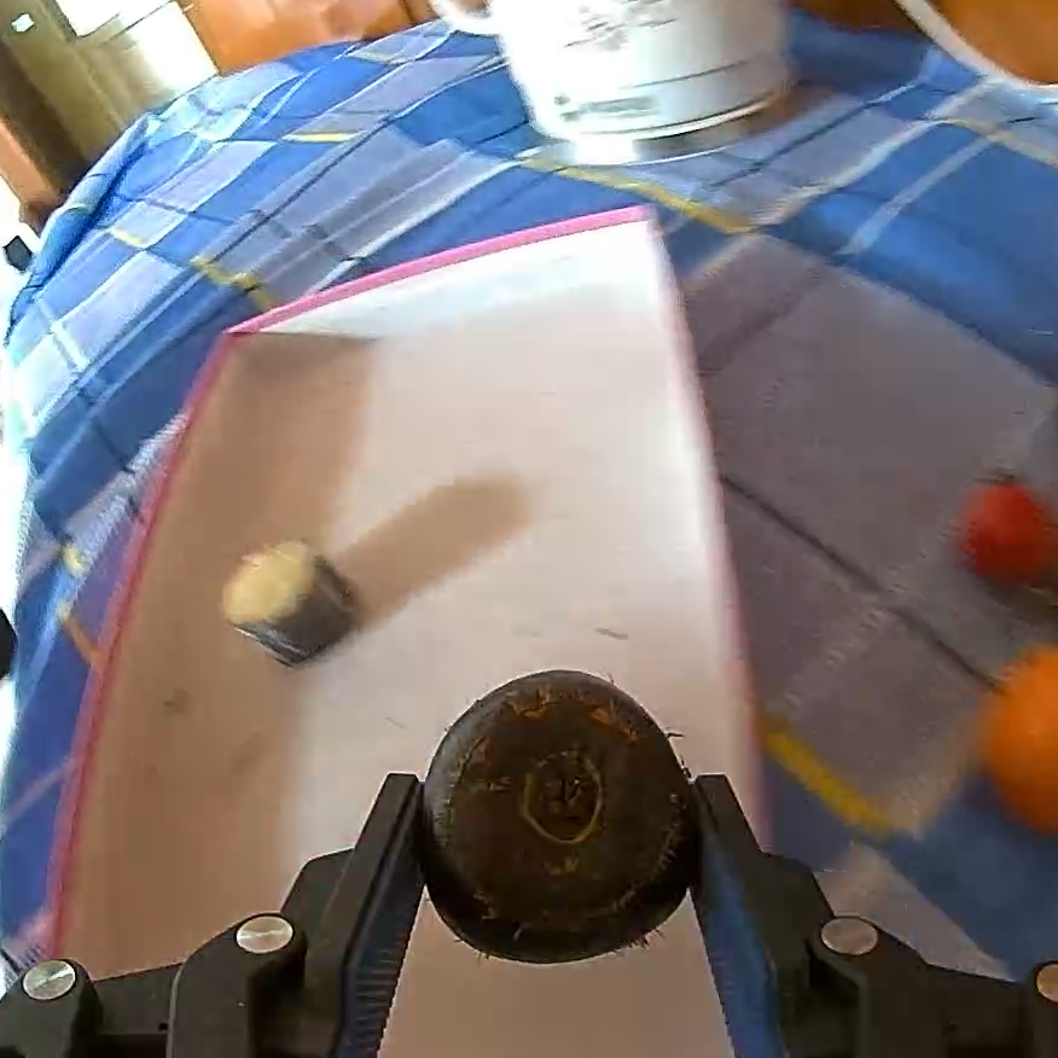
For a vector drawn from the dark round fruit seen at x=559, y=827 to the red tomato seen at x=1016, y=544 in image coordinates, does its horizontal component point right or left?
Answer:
right
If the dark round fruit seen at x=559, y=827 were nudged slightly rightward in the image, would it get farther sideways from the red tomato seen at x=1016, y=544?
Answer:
no
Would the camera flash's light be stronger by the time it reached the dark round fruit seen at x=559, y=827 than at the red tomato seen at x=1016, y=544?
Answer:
yes
